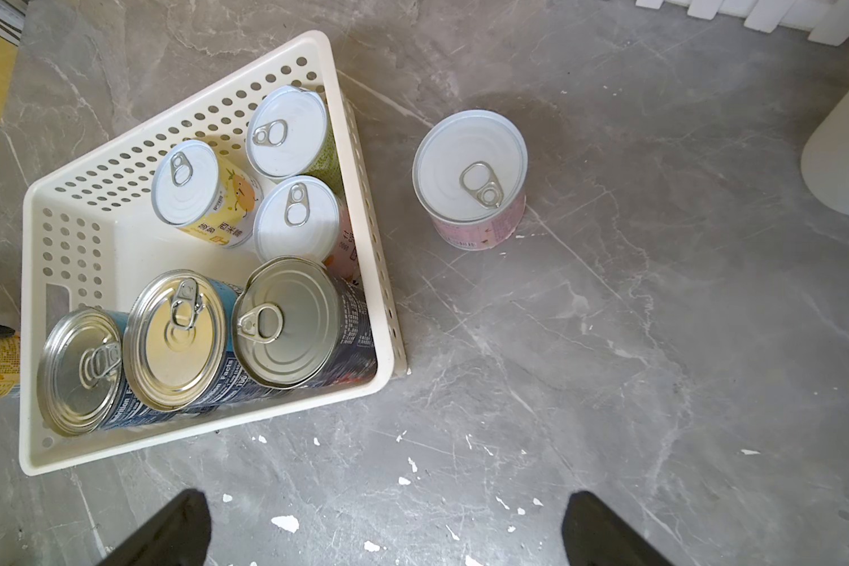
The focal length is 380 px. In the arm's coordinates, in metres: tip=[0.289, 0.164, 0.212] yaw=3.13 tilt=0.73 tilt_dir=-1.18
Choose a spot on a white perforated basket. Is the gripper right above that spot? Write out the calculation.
White perforated basket: pixel (203, 422)
Spot straight below the gripper: (466, 421)
Gap right in the image ~ -0.175 m
Gap up in the image ~ -0.001 m
Image right, in the arm's axes = (cos(yaw), sin(yaw)) = (cos(3.13), sin(3.13)) = (-1.000, 0.012)
Image up, in the arm's axes = (-sin(yaw), cos(yaw)) = (-0.012, -1.000)
Move = gap right * image right + gap up * image up = -0.175 * (-1.000, 0.012) + (-0.001) * (-0.012, -1.000) = (0.175, -0.001) m
Goal = tip + move = (0.289, 0.164) + (0.175, -0.001) = (0.464, 0.163) m
Distance to move = sqrt(0.175**2 + (-0.001)**2) = 0.175 m
Lined up (within 0.02 m)? 0.175 >= 0.02, so no
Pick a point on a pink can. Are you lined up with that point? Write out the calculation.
Pink can: pixel (470, 178)
Spot straight below the gripper: (466, 421)
Gap right in the image ~ 0.014 m
Gap up in the image ~ 0.152 m
Image right, in the arm's axes = (cos(yaw), sin(yaw)) = (cos(3.13), sin(3.13)) = (-1.000, 0.012)
Image up, in the arm's axes = (-sin(yaw), cos(yaw)) = (-0.012, -1.000)
Move = gap right * image right + gap up * image up = 0.014 * (-1.000, 0.012) + 0.152 * (-0.012, -1.000) = (-0.016, -0.152) m
Goal = tip + move = (0.289, 0.164) + (-0.016, -0.152) = (0.273, 0.012) m
Distance to move = sqrt((-0.016)**2 + (-0.152)**2) = 0.153 m
Lined up (within 0.02 m)? 0.153 >= 0.02, so no
